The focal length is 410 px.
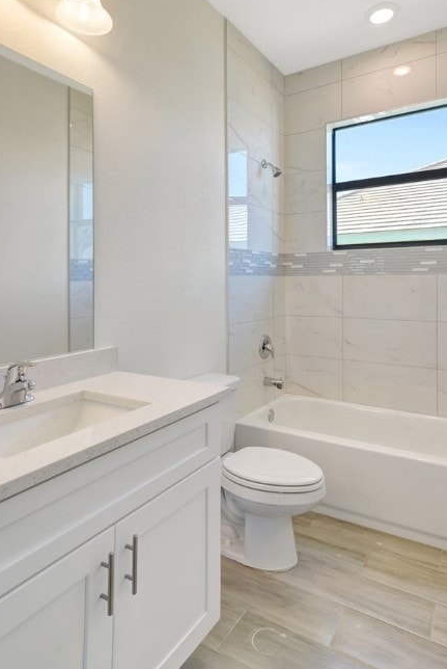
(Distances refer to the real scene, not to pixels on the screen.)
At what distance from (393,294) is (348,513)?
1.39m

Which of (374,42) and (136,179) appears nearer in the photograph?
(136,179)

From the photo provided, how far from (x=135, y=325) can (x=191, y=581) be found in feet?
3.30

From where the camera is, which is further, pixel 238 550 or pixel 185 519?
pixel 238 550

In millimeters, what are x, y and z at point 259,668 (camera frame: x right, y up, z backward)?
(118, -1081, -1292)

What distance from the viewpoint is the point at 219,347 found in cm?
235

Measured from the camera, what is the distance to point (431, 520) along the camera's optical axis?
1939mm

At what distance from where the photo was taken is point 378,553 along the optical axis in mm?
1902

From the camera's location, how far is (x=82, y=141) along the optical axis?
60.1 inches

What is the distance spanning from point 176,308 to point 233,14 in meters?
1.66

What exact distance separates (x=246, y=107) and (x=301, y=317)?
140 centimetres

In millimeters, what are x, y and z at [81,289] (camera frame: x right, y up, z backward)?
(-515, 162, -1529)

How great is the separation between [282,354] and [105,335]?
1.69 meters

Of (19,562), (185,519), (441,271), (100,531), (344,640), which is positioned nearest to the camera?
(19,562)

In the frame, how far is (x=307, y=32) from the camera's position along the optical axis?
98.2 inches

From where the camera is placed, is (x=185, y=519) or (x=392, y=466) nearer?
(x=185, y=519)

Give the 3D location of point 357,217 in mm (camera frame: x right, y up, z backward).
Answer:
(932, 807, -2883)

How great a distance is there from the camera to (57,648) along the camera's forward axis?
0.80m

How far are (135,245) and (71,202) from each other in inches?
13.2

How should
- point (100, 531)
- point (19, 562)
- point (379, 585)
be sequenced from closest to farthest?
1. point (19, 562)
2. point (100, 531)
3. point (379, 585)

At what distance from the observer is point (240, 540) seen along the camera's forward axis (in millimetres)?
1964

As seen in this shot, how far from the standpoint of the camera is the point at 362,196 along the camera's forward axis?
287cm

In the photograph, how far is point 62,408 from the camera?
126 cm
